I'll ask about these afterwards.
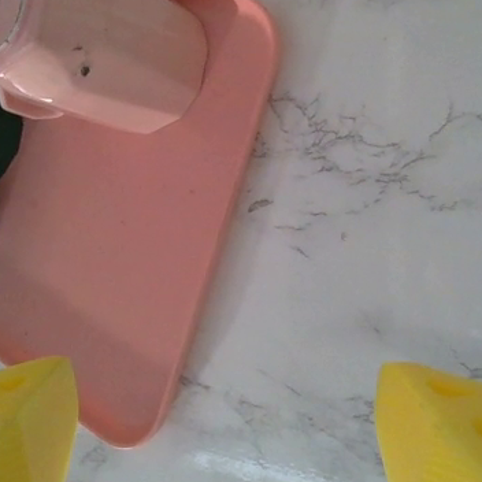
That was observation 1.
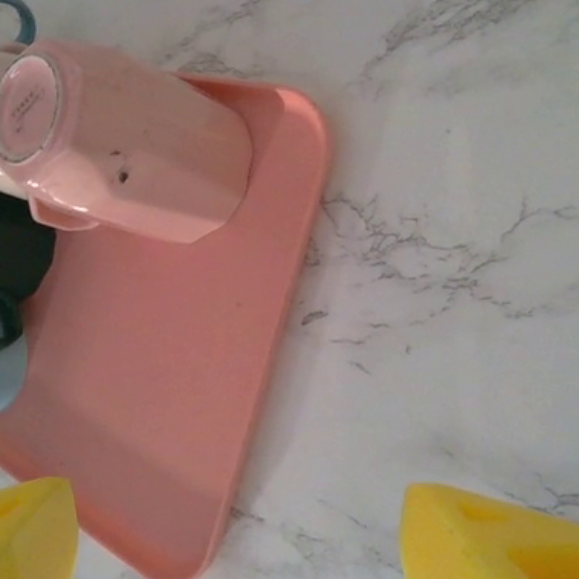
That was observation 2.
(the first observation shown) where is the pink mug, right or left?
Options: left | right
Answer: left
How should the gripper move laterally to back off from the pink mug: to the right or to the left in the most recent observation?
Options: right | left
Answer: right
